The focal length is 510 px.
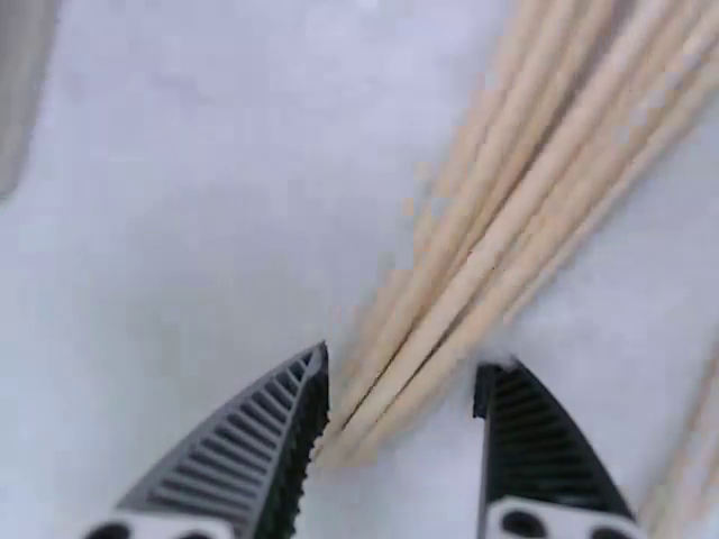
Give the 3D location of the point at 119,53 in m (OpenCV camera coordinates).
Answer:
(-0.050, -0.046, 0.112)

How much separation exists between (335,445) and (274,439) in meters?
0.047

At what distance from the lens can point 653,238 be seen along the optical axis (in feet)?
0.376

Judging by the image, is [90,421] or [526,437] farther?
[90,421]

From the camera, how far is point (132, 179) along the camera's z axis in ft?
0.409

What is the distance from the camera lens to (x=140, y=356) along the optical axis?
0.455 feet

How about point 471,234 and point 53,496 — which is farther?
point 53,496

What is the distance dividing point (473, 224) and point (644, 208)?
1.44 inches

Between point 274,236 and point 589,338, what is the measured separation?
0.081m

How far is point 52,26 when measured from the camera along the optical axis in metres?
0.112

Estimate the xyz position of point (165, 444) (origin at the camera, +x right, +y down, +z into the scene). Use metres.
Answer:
(-0.054, 0.053, 0.151)

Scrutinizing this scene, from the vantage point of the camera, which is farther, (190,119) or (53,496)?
(53,496)

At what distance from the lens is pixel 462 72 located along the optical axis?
10.8cm

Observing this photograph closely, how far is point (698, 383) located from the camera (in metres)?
0.126

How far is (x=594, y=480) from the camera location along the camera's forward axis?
0.084 meters

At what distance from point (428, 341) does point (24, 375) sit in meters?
0.117

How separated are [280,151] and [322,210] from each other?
0.017 metres

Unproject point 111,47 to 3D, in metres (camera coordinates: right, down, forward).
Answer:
(-0.051, -0.047, 0.112)

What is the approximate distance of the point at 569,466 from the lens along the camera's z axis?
8.8 cm

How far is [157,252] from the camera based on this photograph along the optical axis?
0.131 m

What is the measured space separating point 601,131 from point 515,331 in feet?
0.161
